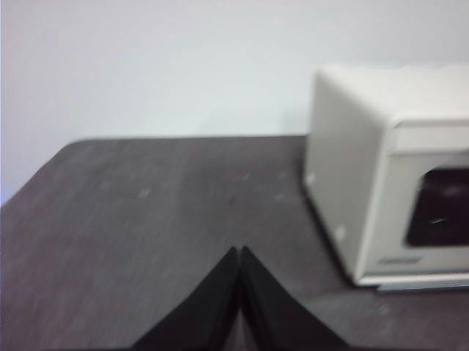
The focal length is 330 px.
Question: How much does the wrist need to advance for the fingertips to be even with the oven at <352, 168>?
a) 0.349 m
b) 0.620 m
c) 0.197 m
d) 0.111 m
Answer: c

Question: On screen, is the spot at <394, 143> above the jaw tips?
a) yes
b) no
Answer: a

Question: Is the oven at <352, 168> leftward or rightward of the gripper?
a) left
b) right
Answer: b

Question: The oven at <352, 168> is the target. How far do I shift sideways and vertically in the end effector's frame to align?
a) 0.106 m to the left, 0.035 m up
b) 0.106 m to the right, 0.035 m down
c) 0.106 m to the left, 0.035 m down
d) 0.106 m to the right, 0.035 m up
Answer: b

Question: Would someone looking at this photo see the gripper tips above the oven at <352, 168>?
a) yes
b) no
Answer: b

